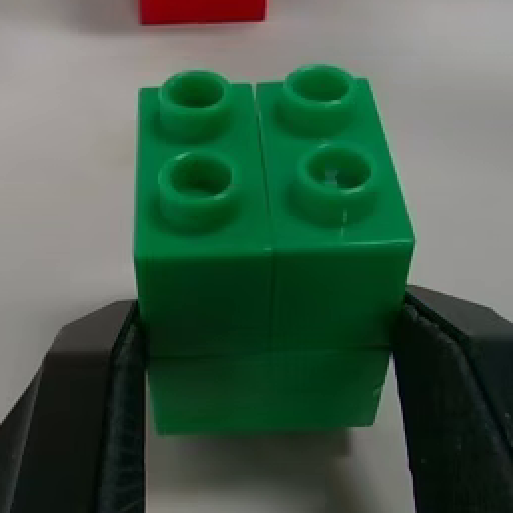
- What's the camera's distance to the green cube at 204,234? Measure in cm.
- Close to 8.9 cm.
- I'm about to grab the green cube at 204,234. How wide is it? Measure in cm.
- About 1.6 cm, judging by the image.
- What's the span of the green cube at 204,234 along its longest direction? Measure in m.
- 0.037 m or so.
